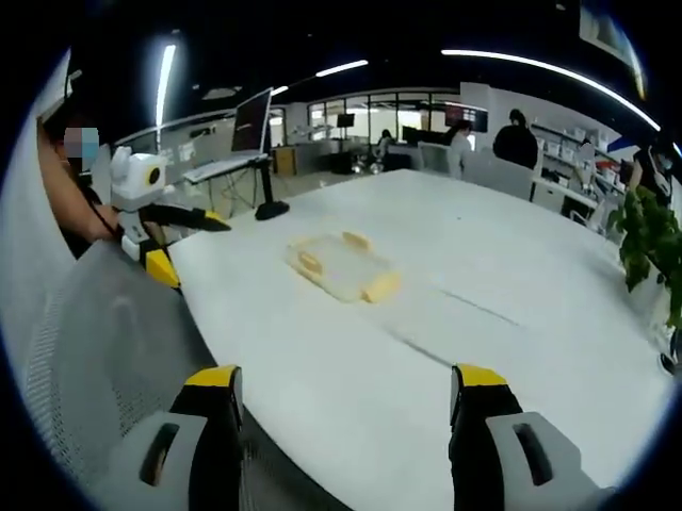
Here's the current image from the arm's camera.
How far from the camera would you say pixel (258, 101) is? 0.61 m
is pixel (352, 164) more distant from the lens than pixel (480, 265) Yep
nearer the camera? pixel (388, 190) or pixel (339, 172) Pixel (388, 190)
